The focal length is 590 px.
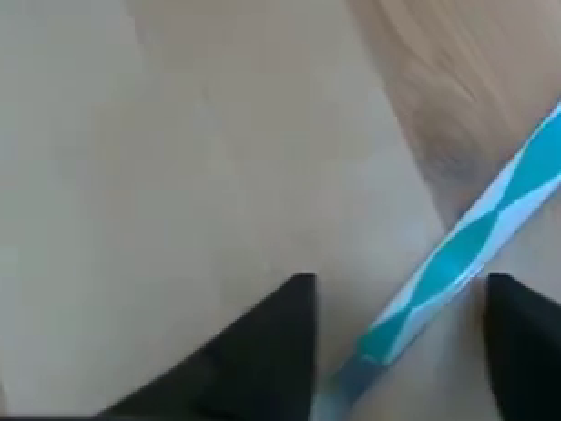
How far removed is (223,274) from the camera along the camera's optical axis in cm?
10.2

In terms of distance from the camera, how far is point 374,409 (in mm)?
96

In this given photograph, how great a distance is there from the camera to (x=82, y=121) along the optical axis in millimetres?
108

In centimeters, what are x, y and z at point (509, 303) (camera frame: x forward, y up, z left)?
(9.0, -1.5, -3.6)

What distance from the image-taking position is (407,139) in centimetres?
10.3

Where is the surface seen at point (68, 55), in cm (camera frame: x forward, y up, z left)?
(11.0, 2.8, 3.7)

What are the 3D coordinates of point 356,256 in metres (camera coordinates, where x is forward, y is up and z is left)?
(0.100, -0.008, -0.013)

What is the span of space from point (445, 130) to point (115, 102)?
2.30 inches

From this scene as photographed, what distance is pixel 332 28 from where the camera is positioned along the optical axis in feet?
0.351

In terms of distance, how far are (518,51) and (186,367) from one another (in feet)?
0.258

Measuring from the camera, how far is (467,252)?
99mm

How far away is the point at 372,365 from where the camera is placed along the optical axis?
98mm

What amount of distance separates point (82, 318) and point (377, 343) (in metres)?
0.049

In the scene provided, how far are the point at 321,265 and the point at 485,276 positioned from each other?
28 millimetres

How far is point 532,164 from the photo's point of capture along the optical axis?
3.93 inches

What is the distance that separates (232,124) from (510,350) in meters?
0.060

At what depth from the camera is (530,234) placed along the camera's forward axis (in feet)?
0.322

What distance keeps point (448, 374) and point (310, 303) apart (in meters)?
0.026
